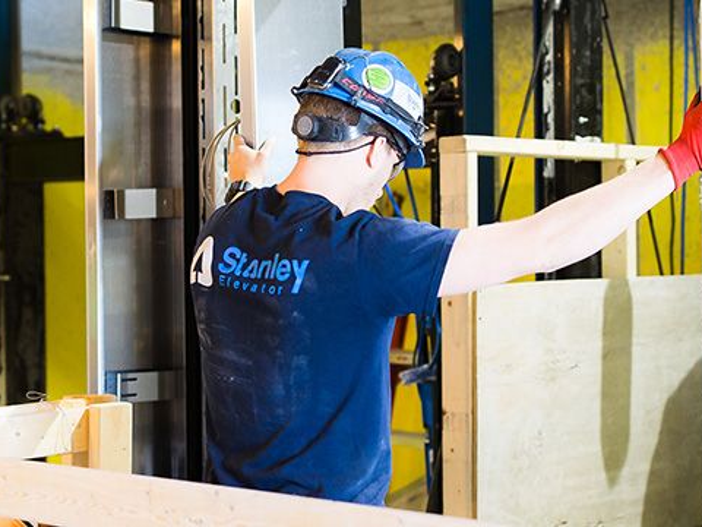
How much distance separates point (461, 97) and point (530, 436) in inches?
50.2

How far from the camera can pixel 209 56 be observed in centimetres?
275

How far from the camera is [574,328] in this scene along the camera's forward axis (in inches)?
127

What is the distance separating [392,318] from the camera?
1870mm

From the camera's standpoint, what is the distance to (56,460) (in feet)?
19.9

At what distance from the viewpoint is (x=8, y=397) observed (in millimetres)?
6471

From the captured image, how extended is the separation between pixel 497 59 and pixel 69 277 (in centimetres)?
255

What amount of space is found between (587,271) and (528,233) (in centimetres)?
204

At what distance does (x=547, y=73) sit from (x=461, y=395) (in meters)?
1.27

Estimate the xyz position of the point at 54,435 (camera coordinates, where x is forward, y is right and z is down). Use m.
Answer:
(2.20, -0.51, 0.29)

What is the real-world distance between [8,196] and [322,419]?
4738mm

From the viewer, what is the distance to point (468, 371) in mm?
3005

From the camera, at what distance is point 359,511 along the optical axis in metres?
1.24

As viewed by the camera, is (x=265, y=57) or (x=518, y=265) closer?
(x=518, y=265)

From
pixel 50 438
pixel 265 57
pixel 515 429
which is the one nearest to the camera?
pixel 50 438

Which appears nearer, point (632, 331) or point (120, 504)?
point (120, 504)

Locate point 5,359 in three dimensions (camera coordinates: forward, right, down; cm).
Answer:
(642, -172, 48)

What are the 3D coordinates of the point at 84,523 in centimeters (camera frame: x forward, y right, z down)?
(150, -31, 30)

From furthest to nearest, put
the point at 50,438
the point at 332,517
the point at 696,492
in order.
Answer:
the point at 696,492 → the point at 50,438 → the point at 332,517

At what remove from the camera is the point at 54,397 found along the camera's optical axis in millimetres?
6957

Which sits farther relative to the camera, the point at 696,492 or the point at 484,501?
the point at 696,492

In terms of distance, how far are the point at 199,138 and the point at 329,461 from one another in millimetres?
1120

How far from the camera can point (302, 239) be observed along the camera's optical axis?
1.84 metres
